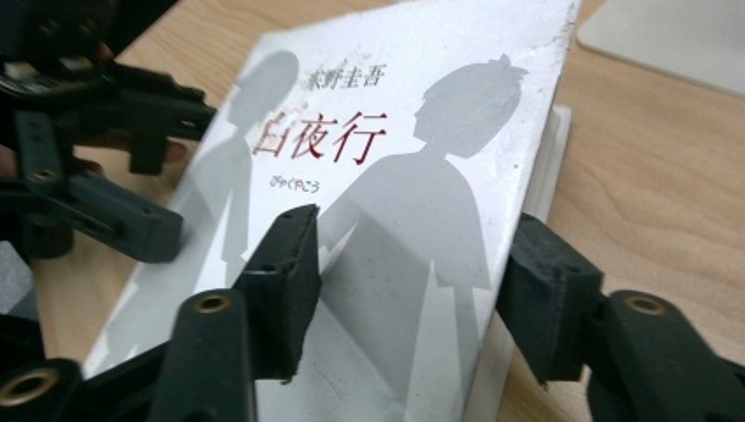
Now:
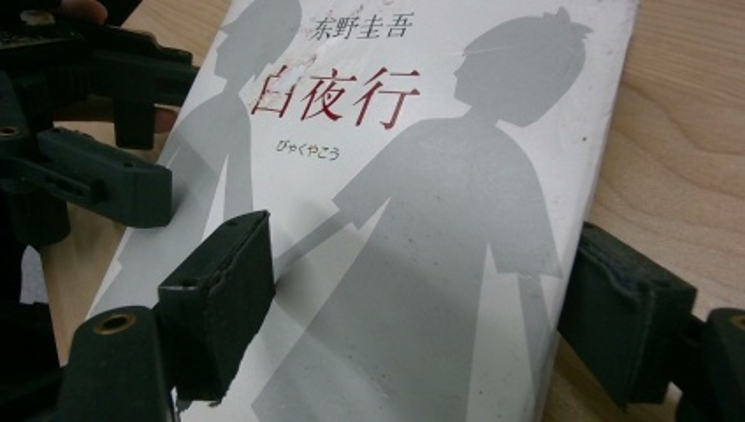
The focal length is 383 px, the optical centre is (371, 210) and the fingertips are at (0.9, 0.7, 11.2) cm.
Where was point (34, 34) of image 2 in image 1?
[73, 78]
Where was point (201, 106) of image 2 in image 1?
[212, 149]
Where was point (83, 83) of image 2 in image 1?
[109, 121]
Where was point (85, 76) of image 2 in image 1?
[112, 115]
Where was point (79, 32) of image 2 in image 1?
[110, 75]
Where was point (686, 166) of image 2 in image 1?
[616, 231]
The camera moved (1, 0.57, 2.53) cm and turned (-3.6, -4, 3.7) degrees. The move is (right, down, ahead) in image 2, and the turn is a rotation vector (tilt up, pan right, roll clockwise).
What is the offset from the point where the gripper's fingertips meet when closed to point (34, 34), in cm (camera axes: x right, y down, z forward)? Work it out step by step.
Match in image 1: (73, 78)
Lens distortion: small
Without the rotation = (73, 78) rotated by (3.6, 4, -3.7) degrees = (100, 76)
Shift in x = 100 - 34 = 66 px
Pixels from centre = 100 - 371 = -271 px
Depth = (focal length * move right - pixels from centre * move ahead) / shift = (383 * 1 - (-271) * 2.53) / 66 = (383 - (-685.63)) / 66 = 1068.63 / 66 = 16.2 cm
Right of the camera: about -14.4 cm
Down from the camera: about -7.5 cm
Offset = (right, down, depth) - fingertips = (-14.4, -7.5, 16.2) - (0.9, 0.7, 11.2) = (-15.3, -8.2, 5.0) cm
Between the fingers? no
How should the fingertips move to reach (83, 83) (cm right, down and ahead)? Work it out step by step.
Match in image 1: (109, 121)
Lens distortion: small
Without the rotation = (109, 121) rotated by (3.6, 4, -3.7) degrees = (137, 116)
Shift in x = 137 - 83 = 54 px
Pixels from centre = 137 - 371 = -234 px
Depth = (focal length * move right - pixels from centre * move ahead) / shift = (383 * 1 - (-234) * 2.53) / 54 = (383 - (-592.02)) / 54 = 975.02 / 54 = 18.1 cm
Right of the camera: about -13.8 cm
Down from the camera: about -6.1 cm
Offset = (right, down, depth) - fingertips = (-13.8, -6.1, 18.1) - (0.9, 0.7, 11.2) = (-14.7, -6.8, 6.9) cm
Between the fingers? no
